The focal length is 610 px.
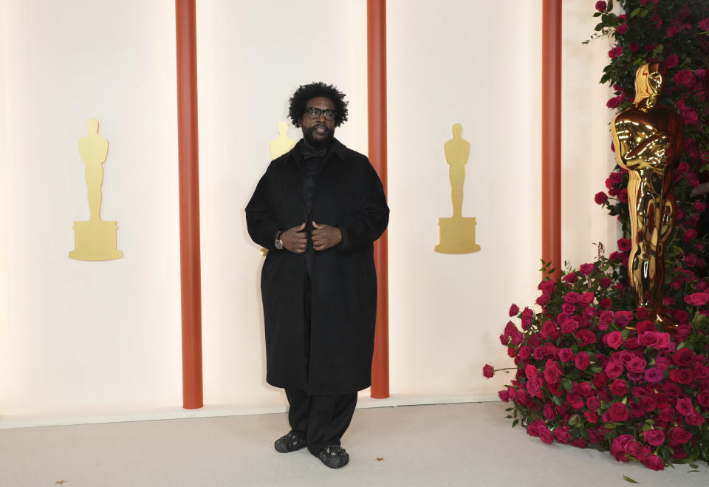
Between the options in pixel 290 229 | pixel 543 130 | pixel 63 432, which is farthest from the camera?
pixel 543 130

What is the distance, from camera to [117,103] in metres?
3.29

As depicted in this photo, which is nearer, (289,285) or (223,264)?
(289,285)

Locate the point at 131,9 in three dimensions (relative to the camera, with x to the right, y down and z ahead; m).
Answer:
(-1.19, -1.25, 3.28)

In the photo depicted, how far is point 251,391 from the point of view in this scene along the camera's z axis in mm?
3451

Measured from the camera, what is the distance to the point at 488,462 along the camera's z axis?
2.57m

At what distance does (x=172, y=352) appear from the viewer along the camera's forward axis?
3391 millimetres

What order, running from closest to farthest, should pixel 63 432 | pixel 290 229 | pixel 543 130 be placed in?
pixel 290 229 < pixel 63 432 < pixel 543 130

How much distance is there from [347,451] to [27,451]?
4.70 ft

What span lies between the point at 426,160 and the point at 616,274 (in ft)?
3.99

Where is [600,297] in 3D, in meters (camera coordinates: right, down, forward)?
(1.25, 0.27, 3.11)

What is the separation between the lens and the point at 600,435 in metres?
2.64

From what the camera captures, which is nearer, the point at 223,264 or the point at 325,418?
the point at 325,418

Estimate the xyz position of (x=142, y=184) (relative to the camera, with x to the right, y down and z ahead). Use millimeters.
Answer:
(-1150, -320, 3328)

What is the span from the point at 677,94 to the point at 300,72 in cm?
200

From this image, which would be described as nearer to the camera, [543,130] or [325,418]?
[325,418]

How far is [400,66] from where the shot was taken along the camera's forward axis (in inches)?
138

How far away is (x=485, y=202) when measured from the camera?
362 centimetres

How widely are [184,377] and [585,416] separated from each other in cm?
200

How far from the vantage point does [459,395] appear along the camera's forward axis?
345 cm

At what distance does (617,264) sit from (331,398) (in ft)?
5.78

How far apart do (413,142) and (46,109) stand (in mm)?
1989

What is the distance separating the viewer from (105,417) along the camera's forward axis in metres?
3.16
